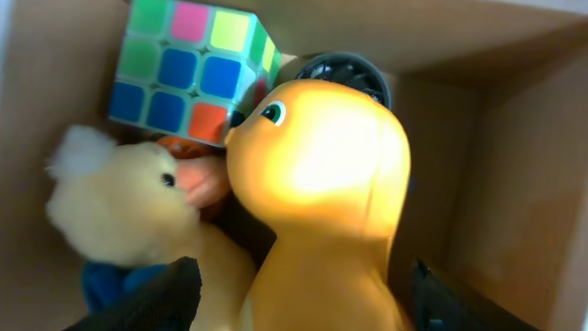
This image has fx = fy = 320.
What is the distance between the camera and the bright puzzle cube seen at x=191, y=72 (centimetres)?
13 cm

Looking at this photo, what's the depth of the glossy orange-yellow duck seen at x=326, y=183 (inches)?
4 in

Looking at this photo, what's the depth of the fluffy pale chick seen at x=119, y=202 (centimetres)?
12 cm

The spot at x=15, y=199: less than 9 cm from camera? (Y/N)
N

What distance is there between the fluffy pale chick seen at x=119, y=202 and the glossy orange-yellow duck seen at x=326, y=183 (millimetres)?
80 mm

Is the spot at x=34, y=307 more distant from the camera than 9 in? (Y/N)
N

